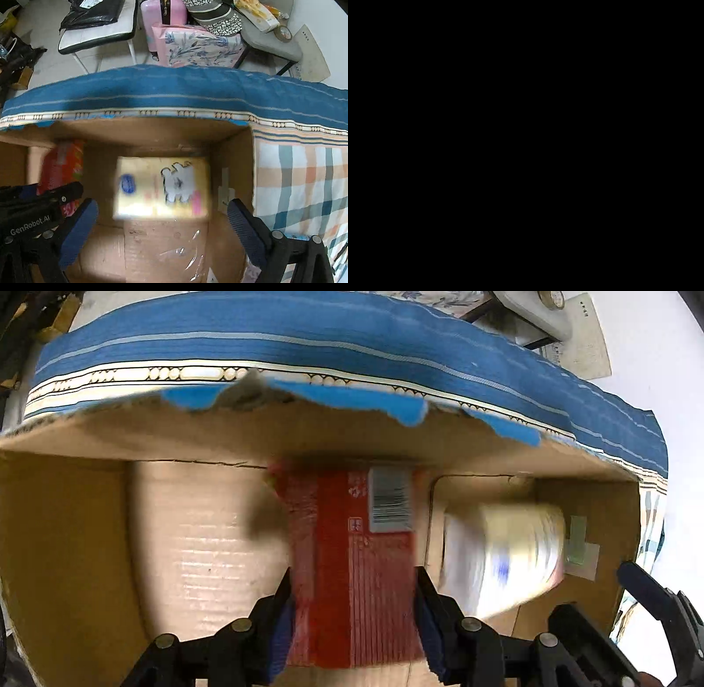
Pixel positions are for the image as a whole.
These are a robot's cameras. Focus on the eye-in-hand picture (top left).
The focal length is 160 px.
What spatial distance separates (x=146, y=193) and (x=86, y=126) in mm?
114

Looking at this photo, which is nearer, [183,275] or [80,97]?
[183,275]

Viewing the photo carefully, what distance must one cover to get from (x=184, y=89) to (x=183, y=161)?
10.4cm

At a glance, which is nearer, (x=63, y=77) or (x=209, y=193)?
(x=209, y=193)

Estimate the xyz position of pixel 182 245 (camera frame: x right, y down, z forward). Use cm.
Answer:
(1.4, 14.3, 19.2)

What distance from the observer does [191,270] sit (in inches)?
7.23

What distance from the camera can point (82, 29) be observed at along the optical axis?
23.35 inches

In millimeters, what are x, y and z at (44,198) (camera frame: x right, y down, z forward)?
(-97, 41, 88)

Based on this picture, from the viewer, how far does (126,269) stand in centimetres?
18.1

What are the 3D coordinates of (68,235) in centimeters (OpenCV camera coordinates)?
(-5.3, 4.7, 5.9)

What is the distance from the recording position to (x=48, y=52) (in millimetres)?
1052

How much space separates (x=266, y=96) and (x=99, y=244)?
357 millimetres

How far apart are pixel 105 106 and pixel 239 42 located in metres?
0.80

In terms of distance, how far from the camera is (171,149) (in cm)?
21.1

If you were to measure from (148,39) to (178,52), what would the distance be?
18.4 centimetres

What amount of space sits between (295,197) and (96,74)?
0.40 m

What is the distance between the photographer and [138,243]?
7.53 inches

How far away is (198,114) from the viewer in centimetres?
22.1

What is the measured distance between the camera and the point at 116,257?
0.608 ft

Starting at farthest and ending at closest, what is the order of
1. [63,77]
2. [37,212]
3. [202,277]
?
1. [63,77]
2. [202,277]
3. [37,212]

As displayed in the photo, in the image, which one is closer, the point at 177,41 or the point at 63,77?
the point at 177,41

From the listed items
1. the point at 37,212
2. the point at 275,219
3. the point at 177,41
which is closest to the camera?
the point at 37,212

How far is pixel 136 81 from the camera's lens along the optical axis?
231mm
